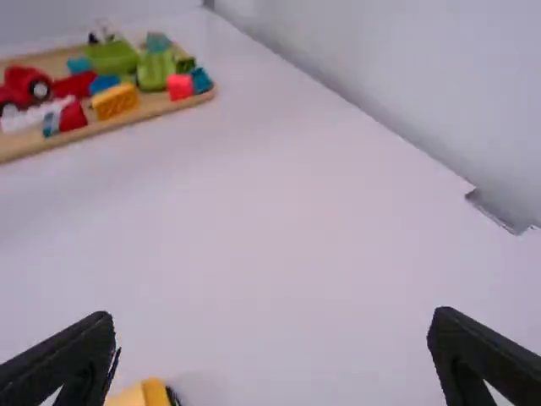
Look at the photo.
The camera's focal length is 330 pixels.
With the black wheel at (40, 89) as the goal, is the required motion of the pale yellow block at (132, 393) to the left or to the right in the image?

left

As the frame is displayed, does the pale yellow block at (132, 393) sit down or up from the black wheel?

down

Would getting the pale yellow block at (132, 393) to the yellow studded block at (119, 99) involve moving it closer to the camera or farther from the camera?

farther

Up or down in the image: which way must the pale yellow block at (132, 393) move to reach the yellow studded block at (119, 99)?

up

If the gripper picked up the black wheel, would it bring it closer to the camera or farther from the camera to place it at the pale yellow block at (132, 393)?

closer

